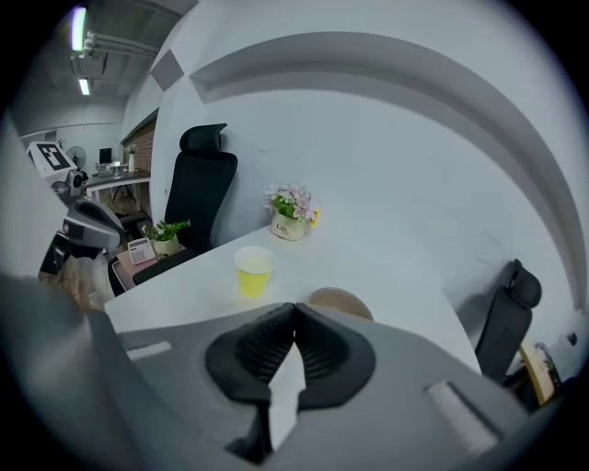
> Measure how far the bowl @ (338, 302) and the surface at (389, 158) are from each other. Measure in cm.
46
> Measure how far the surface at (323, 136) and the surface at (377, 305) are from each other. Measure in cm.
55
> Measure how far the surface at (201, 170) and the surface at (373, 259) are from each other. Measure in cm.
88
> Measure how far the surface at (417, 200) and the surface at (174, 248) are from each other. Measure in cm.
104
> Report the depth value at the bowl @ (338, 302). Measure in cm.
23
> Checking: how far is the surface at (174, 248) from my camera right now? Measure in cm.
56
